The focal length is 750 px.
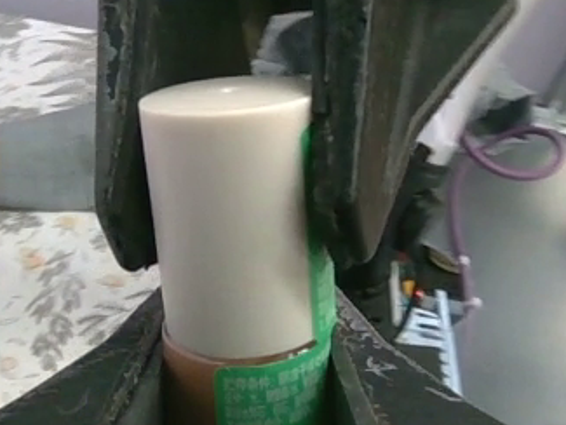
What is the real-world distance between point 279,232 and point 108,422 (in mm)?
29

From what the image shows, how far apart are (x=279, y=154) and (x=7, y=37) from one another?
2.402ft

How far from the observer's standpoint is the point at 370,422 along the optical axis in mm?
82

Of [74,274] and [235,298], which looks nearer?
[235,298]

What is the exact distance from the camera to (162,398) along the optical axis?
105mm

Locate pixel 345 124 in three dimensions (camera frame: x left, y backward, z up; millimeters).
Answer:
(-7, -88, 10)

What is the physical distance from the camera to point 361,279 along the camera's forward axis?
0.571 meters

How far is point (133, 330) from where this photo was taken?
0.115m

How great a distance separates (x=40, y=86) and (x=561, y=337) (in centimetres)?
51.4

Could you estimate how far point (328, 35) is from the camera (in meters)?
0.089

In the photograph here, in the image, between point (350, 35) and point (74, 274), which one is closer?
point (350, 35)

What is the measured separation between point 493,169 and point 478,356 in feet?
0.730

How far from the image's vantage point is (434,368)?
56.3cm

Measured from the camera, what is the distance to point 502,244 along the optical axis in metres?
0.677

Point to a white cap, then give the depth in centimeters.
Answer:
(223, 206), 8.7 centimeters

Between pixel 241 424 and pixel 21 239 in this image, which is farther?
pixel 21 239

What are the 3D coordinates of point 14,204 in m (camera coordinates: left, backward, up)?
(0.211, -0.580, 0.006)

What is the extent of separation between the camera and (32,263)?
0.556 m
